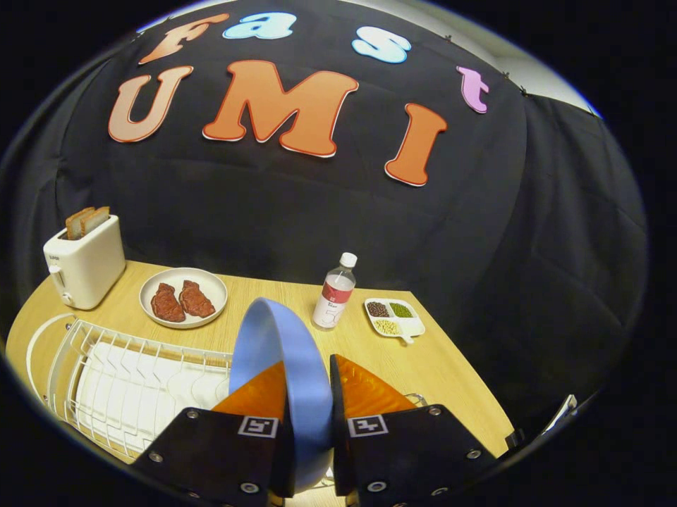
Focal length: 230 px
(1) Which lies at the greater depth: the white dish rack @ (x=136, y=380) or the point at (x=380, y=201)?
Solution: the point at (x=380, y=201)
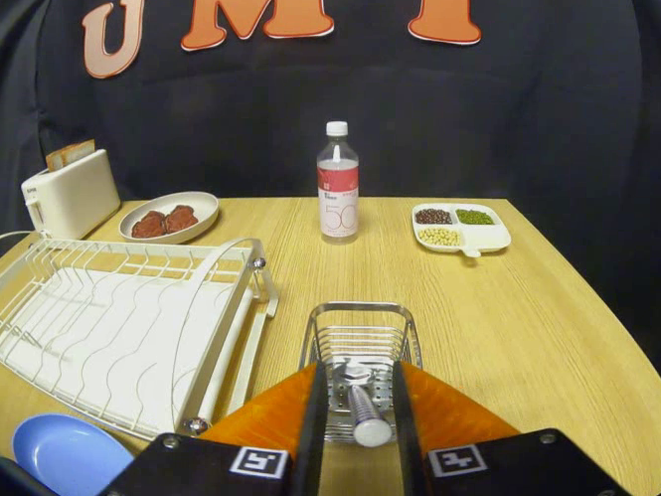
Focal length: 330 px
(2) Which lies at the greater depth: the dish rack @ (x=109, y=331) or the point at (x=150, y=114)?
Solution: the point at (x=150, y=114)
